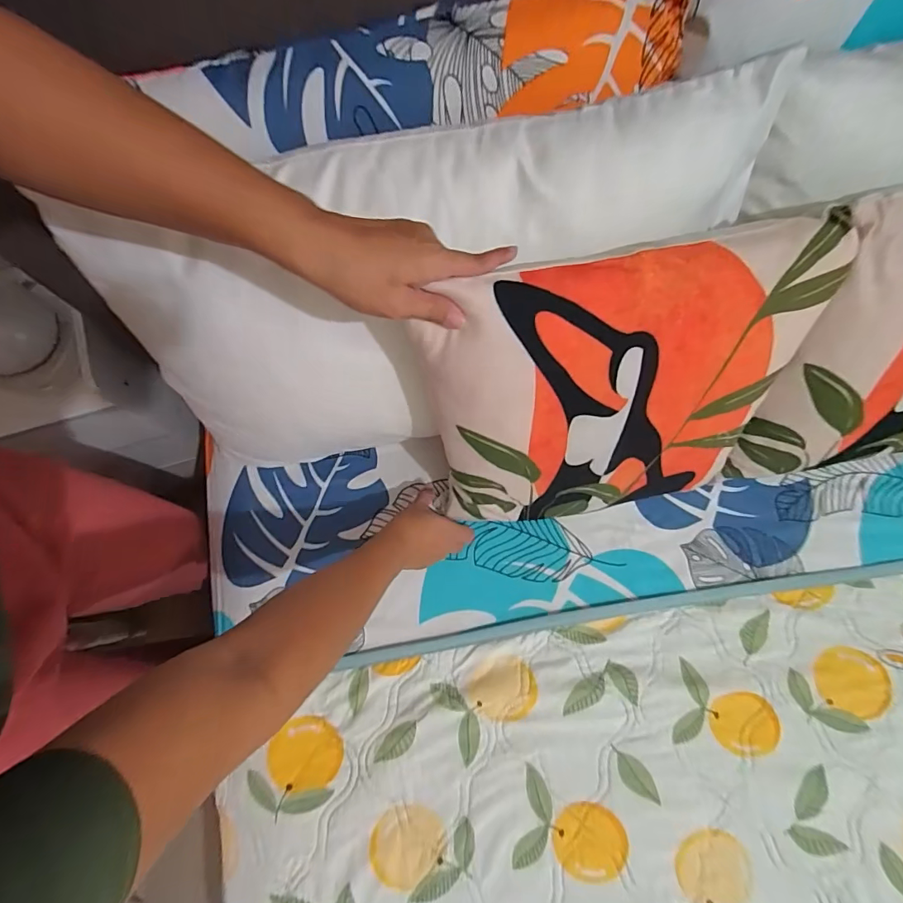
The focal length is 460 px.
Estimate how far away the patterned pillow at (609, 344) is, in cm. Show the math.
Endpoints: (411, 333), (859, 244)
Actual size ≈ 48.7 cm
Apparent size = √((859 - 411)² + (333 - 244)²) = 457 px
Distance from the camera = focal length · actual size / apparent size = 460 · 48.7 / 457 = 49.0 cm
